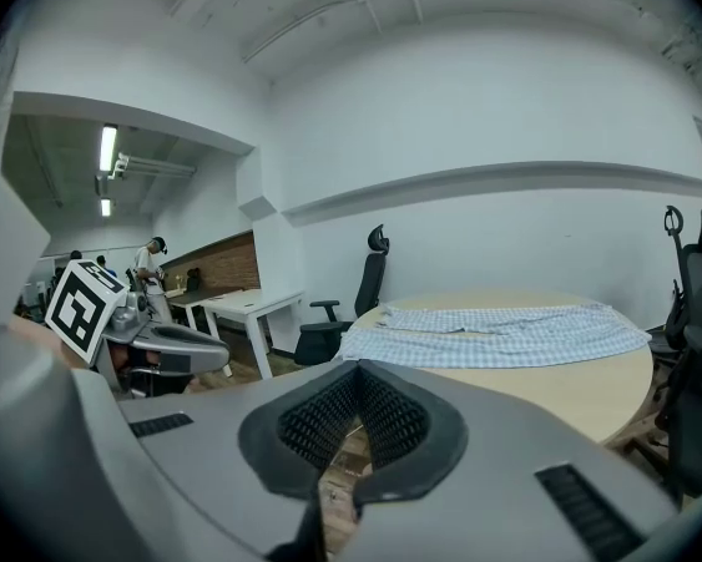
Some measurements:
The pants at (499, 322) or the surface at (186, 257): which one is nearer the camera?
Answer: The pants at (499, 322).
